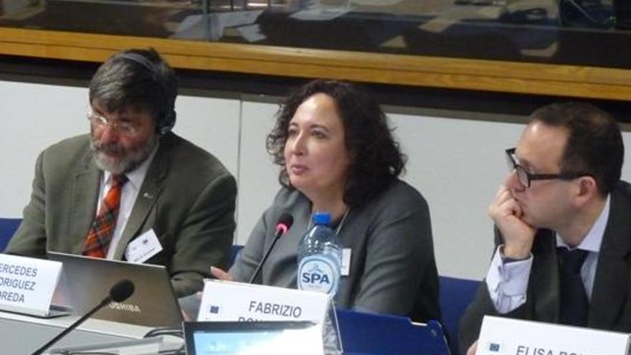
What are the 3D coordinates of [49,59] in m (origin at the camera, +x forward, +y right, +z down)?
(9.05, -1.12, -0.50)

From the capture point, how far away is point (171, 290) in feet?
15.8

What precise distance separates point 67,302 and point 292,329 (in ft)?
3.71

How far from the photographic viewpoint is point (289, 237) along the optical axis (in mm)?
5789

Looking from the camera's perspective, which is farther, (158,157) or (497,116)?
(497,116)

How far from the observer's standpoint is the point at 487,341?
4112 millimetres

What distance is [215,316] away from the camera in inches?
177

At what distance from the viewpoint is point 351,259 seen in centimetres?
555

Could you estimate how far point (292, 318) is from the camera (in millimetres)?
4365

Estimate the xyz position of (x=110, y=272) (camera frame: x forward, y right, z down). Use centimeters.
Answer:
(484, -46, 21)

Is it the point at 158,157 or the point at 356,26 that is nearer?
the point at 158,157

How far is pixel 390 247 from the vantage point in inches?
215

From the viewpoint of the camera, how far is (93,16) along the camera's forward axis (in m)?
8.88

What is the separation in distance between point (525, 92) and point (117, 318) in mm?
3218

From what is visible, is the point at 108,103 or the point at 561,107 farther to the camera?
the point at 108,103

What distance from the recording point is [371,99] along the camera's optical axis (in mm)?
5841

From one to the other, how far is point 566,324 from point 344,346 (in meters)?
0.74

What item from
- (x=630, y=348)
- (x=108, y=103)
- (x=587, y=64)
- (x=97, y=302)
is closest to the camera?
(x=630, y=348)

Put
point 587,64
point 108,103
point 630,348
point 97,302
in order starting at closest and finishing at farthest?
point 630,348 < point 97,302 < point 108,103 < point 587,64

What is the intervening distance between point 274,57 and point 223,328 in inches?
178

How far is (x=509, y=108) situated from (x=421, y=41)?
1.45 ft

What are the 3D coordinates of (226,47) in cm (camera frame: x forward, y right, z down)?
(853, -35, -51)

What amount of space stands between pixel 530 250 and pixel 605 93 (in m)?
2.71
